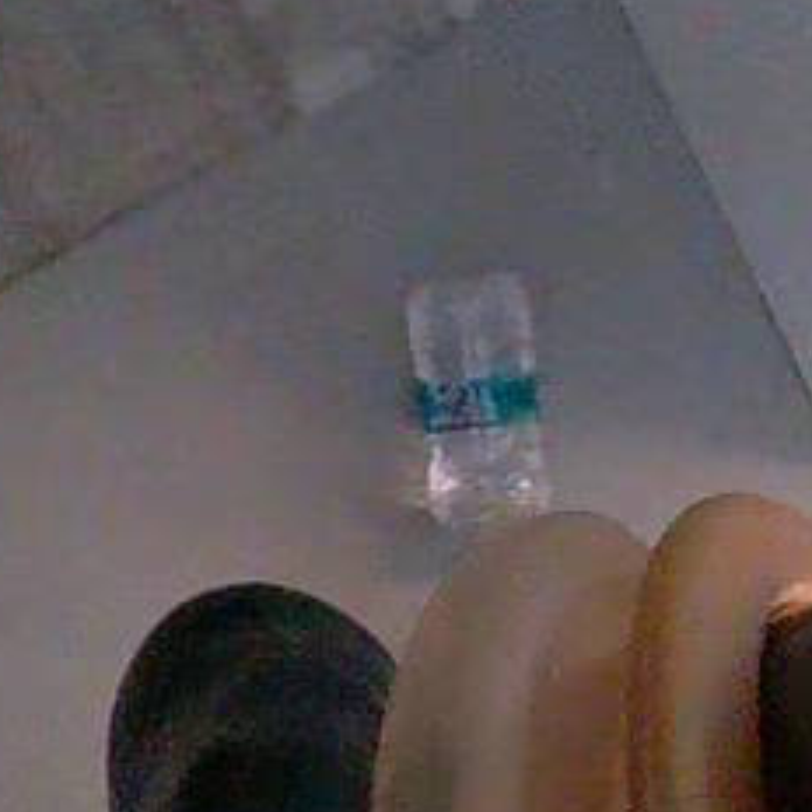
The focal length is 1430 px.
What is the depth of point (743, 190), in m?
0.633
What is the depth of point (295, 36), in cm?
63.8
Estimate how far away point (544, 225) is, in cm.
65.3
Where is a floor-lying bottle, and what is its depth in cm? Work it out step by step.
Location: (481, 397)
Edges: (411, 407), (540, 394)
Span in the image = √((540 − 411)² + (407 − 394)²) = 130 px
True span ≈ 5.8 cm
Depth = focal length × true span ÷ span in the image = 1430 × 5.8 ÷ 130 = 63.8 cm
